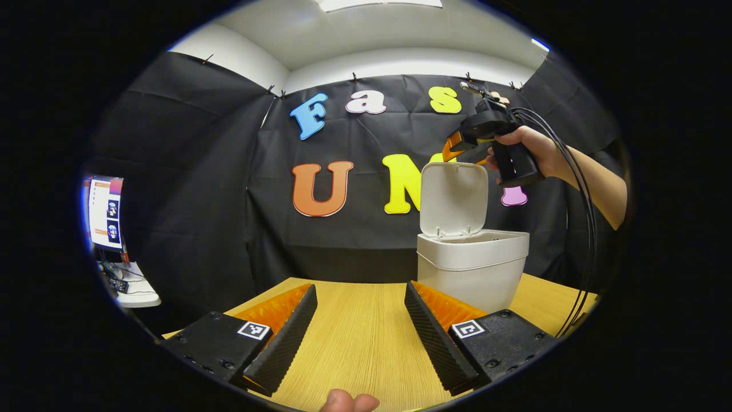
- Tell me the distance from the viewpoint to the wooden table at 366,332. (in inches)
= 13.3
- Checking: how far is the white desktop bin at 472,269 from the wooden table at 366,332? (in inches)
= 11.8
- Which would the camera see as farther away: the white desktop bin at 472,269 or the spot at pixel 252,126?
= spot at pixel 252,126
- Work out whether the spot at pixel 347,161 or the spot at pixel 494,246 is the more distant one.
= spot at pixel 347,161
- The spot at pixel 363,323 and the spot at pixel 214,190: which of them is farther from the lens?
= spot at pixel 214,190
